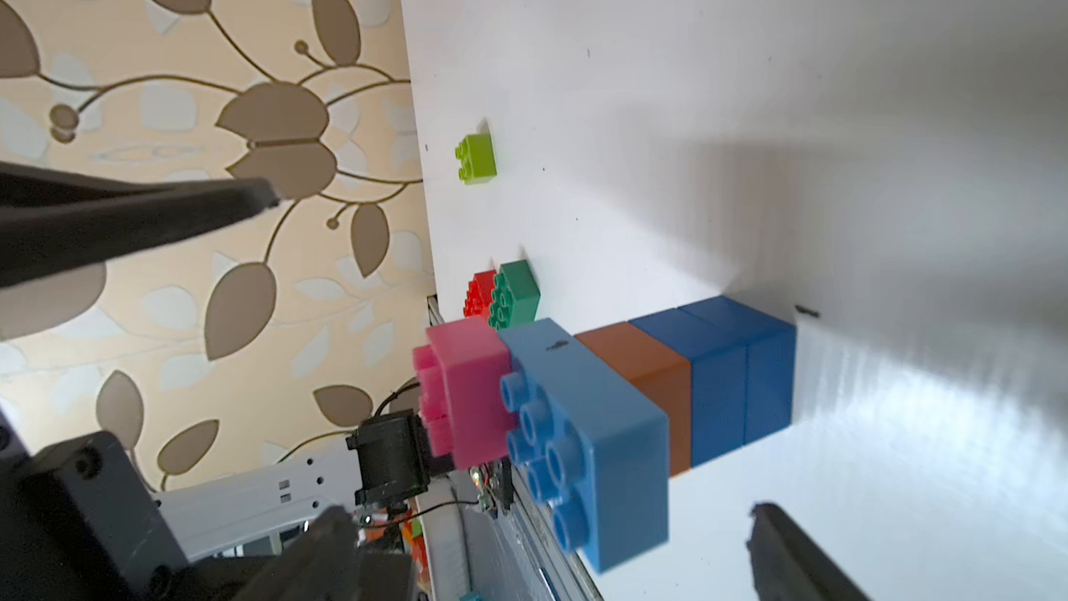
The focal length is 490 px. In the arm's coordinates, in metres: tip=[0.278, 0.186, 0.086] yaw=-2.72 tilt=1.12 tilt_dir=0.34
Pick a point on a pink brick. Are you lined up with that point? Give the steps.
Pink brick: pixel (463, 358)
Going straight down, the gripper lands at: (581, 523)
Offset right in the picture ≈ -0.047 m
Offset up in the picture ≈ 0.011 m
Picture right, in the arm's axes = (cos(yaw), sin(yaw)) = (cos(-2.72), sin(-2.72)) = (-0.912, -0.409)
Picture up, in the arm's axes = (-sin(yaw), cos(yaw)) = (0.409, -0.912)
Move = offset right * picture right + offset up * picture up = -0.047 * (-0.912, -0.409) + 0.011 * (0.409, -0.912) = (0.047, 0.009) m
Target = tip + move = (0.278, 0.186) + (0.047, 0.009) = (0.325, 0.195) m
Length of the move = sqrt(0.047^2 + 0.009^2) = 0.048 m
Lined up (within 0.02 m)? 0.048 >= 0.02, so no
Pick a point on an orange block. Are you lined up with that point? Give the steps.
Orange block: pixel (632, 352)
Going straight down, the gripper lands at: (581, 523)
Offset right in the picture ≈ -0.024 m, after correcting for the viewing angle (in raw pixels, the point is right of the landing spot)
Offset up in the picture ≈ 0.016 m
Picture right, in the arm's axes = (cos(yaw), sin(yaw)) = (cos(-2.72), sin(-2.72)) = (-0.912, -0.409)
Picture up, in the arm's axes = (-sin(yaw), cos(yaw)) = (0.409, -0.912)
Move = offset right * picture right + offset up * picture up = -0.024 * (-0.912, -0.409) + 0.016 * (0.409, -0.912) = (0.028, -0.005) m
Target = tip + move = (0.278, 0.186) + (0.028, -0.005) = (0.306, 0.181) m
Length of the move = sqrt(0.028^2 + (-0.005)^2) = 0.028 m
Lined up (within 0.02 m)? 0.028 >= 0.02, so no
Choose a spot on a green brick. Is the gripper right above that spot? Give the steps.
Green brick: pixel (473, 151)
Going straight down, the gripper lands at: (581, 523)
Offset right in the picture ≈ -0.277 m
Offset up in the picture ≈ 0.019 m
Picture right, in the arm's axes = (cos(yaw), sin(yaw)) = (cos(-2.72), sin(-2.72)) = (-0.912, -0.409)
Picture up, in the arm's axes = (-sin(yaw), cos(yaw)) = (0.409, -0.912)
Move = offset right * picture right + offset up * picture up = -0.277 * (-0.912, -0.409) + 0.019 * (0.409, -0.912) = (0.260, 0.096) m
Target = tip + move = (0.278, 0.186) + (0.260, 0.096) = (0.538, 0.282) m
Length of the move = sqrt(0.260^2 + 0.096^2) = 0.277 m
Lined up (within 0.02 m)? 0.277 >= 0.02, so no
